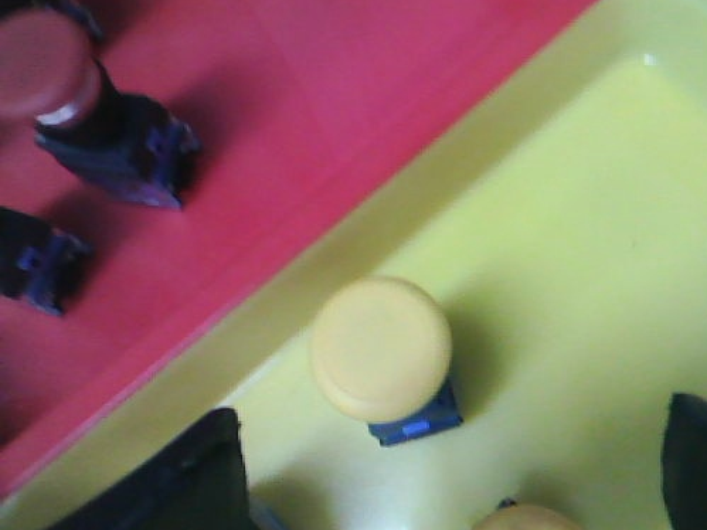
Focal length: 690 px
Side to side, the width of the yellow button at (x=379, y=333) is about 0.037 m.
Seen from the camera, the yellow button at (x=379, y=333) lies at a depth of 0.182 m.
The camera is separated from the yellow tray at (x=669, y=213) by 0.261 m.
